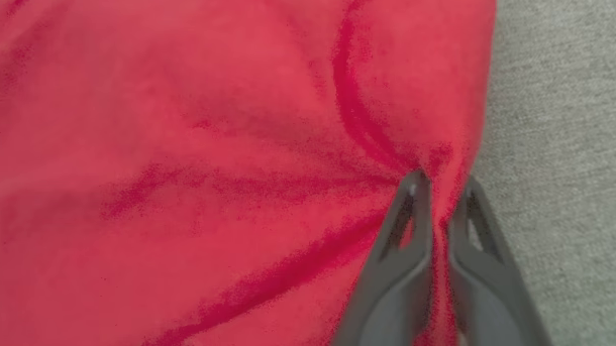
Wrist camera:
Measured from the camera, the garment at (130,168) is 134 mm away.
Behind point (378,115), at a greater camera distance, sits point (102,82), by 37 mm.
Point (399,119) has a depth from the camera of 105 mm.
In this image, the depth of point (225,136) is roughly 126 mm.
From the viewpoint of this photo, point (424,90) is 101 mm away.
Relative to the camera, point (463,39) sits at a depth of 103 mm.
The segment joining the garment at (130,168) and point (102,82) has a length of 28 mm.
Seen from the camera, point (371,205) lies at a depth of 111 mm.
